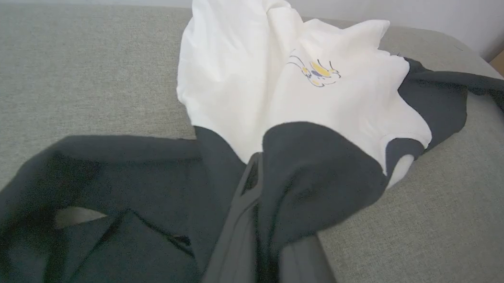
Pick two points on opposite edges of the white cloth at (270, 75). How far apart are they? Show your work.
Physical size: about 24.3 cm
Edges: (178, 68), (399, 85)
Apparent size = sqrt((399 - 178)^2 + (85 - 68)^2) = 222 px
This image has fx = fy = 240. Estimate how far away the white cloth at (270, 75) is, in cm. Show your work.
Distance from the camera = focal length * physical size / apparent size = 240 * 24.3 / 222 = 26.3 cm
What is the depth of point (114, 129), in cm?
17.8
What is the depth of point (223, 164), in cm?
16.2
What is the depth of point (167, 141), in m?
0.17
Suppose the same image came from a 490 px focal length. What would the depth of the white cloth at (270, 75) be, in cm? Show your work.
Distance from the camera = focal length * physical size / apparent size = 490 * 24.3 / 222 = 53.6 cm
